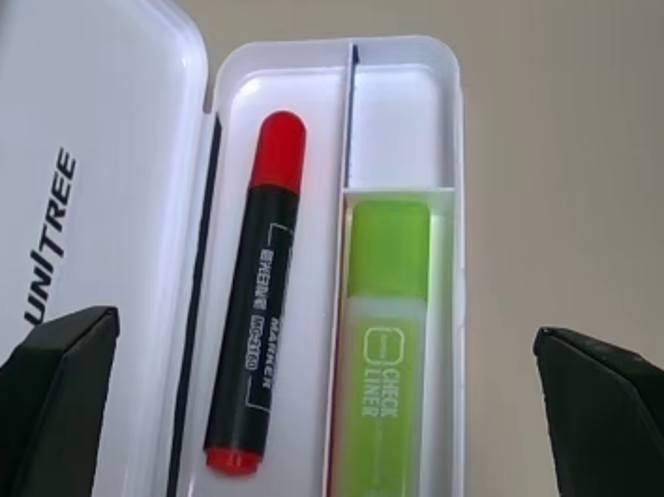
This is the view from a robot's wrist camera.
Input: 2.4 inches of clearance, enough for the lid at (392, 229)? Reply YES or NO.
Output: YES
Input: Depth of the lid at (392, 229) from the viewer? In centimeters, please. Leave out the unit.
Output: 23.7
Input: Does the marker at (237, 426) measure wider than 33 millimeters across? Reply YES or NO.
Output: NO
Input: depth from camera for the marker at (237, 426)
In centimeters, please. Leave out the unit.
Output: 22.0
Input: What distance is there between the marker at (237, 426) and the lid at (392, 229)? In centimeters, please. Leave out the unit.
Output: 7.9
